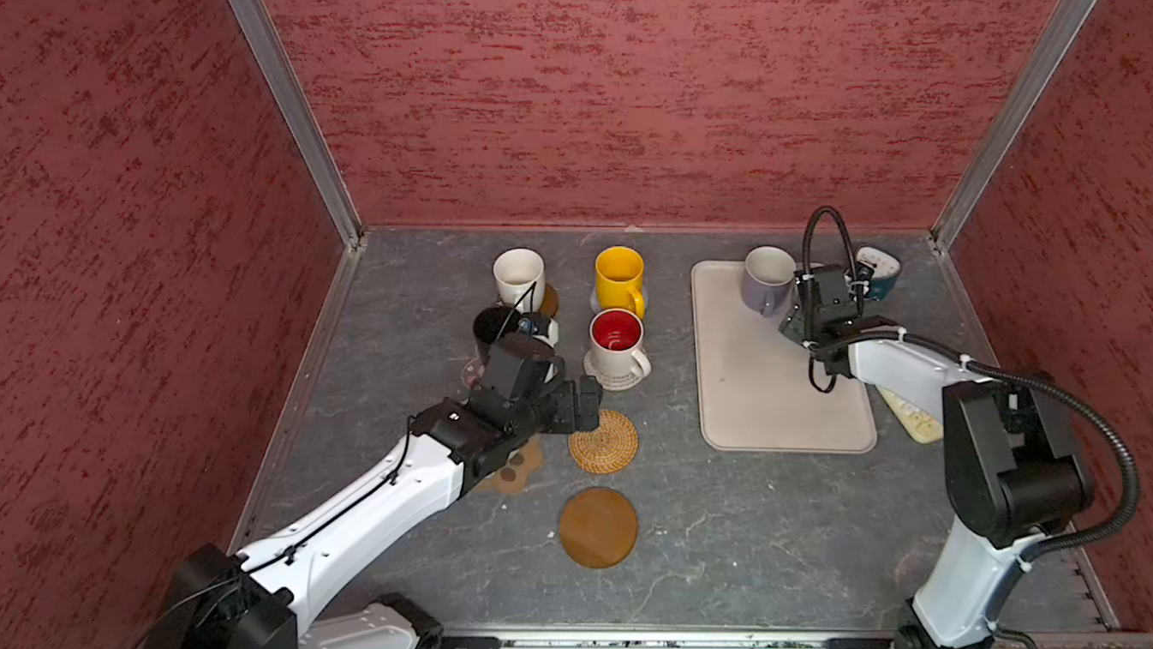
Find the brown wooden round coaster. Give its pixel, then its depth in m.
(598, 526), 0.874 m
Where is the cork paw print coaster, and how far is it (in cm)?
(523, 461), 92.9 cm
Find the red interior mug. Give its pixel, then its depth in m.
(616, 334), 1.037 m
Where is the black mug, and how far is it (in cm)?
(490, 323), 95.1 cm
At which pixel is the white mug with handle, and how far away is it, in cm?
(519, 273), 107.0 cm
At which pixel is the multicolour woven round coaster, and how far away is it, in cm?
(629, 381), 101.9 cm
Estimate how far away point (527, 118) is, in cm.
106.7
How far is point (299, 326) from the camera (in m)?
1.099
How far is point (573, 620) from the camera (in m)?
0.802
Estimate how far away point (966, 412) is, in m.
0.513
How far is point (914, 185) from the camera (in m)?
1.183
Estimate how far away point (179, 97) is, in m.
0.791
